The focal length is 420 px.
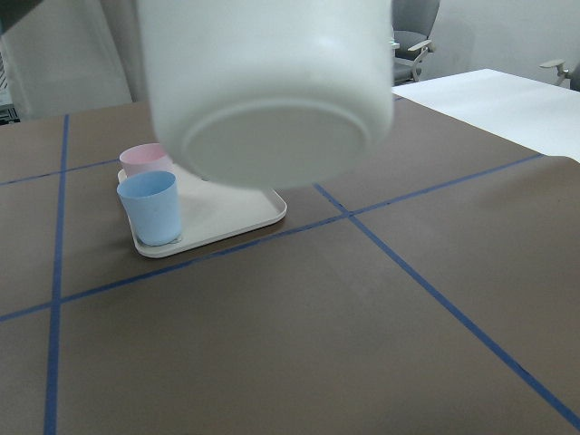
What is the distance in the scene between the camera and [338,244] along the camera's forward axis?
0.556 metres

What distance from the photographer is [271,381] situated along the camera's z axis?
1.266 feet

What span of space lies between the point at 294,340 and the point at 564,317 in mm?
277

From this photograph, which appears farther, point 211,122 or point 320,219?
point 320,219

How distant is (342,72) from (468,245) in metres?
0.436

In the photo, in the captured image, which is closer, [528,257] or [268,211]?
[528,257]

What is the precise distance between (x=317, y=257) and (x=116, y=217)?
13.14 inches

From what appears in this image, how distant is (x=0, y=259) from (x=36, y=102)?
122.7 cm

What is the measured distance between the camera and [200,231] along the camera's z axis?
0.603m

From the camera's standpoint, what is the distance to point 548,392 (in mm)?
358

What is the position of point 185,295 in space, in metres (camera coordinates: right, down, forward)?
(-0.124, 0.094, 0.492)

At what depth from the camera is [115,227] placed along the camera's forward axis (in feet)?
2.058

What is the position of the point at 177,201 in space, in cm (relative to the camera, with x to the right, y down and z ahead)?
(-15.6, -2.0, 57.5)

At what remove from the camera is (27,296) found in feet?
1.670

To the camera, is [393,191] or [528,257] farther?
[393,191]

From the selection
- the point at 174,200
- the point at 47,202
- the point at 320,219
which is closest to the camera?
the point at 174,200

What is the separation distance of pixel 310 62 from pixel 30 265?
1.811ft

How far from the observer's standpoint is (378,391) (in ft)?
1.216

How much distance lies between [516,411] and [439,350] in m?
0.080

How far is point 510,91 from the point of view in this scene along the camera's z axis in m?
1.370

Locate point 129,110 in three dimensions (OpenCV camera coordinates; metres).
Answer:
(-0.432, -0.283, 1.119)

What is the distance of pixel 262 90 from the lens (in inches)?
6.43

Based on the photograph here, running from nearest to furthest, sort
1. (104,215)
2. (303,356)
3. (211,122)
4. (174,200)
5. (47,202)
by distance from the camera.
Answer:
(211,122) < (303,356) < (174,200) < (104,215) < (47,202)
